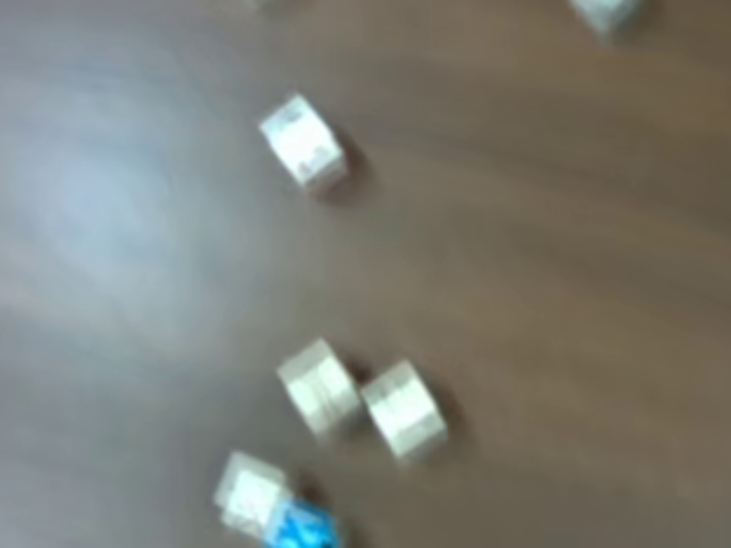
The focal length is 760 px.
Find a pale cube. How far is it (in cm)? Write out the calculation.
Location: (317, 378)
Edge pixels: (295, 407), (347, 371)
Span in pixels = √((347 − 295)² + (407 − 371)²) = 63 px
Real span ≈ 3.3 cm
Distance = focal length × real span / span in pixels = 760 × 3.3 / 63 = 39.8 cm
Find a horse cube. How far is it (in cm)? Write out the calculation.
Location: (308, 146)
Edge pixels: (278, 111), (333, 180)
Span in pixels = √((333 − 278)² + (180 − 111)²) = 88 px
Real span ≈ 4.7 cm
Distance = focal length × real span / span in pixels = 760 × 4.7 / 88 = 40.6 cm
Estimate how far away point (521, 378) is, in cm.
41.9
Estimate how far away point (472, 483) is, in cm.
41.4
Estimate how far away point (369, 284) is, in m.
0.427
